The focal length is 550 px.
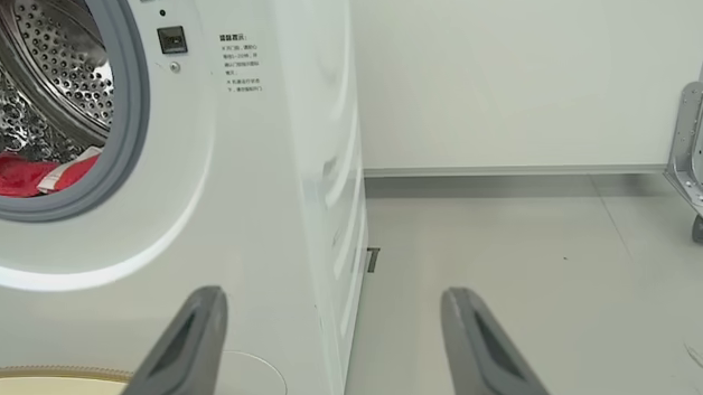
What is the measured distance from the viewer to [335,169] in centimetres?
58.7

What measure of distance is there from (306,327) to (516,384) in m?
0.45

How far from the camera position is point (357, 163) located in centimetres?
83.1

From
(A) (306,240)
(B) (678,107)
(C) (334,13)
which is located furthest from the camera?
(B) (678,107)

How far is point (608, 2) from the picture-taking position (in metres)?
0.86

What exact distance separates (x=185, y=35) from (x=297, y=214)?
16.0cm

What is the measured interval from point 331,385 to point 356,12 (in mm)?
604

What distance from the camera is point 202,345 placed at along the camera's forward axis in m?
0.08

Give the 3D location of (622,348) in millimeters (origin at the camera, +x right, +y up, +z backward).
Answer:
(338, -189, -698)

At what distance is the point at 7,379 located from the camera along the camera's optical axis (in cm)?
52.0

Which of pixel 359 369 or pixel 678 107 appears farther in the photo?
pixel 678 107

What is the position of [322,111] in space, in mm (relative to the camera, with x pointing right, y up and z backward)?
(-27, 79, -524)

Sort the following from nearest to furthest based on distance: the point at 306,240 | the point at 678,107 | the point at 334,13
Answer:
the point at 306,240 < the point at 334,13 < the point at 678,107

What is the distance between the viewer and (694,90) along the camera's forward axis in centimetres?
91.7

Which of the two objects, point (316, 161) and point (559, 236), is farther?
point (559, 236)

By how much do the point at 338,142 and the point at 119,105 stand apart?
256 mm

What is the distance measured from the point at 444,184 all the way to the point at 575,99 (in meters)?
0.29

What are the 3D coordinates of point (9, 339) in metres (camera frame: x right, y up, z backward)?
(-0.369, -0.152, -0.558)

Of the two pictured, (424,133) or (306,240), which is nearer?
(306,240)

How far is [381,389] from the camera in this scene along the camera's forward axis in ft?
2.12

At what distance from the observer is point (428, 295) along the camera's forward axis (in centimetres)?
81.0

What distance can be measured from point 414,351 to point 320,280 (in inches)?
10.18

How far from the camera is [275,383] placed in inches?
21.77
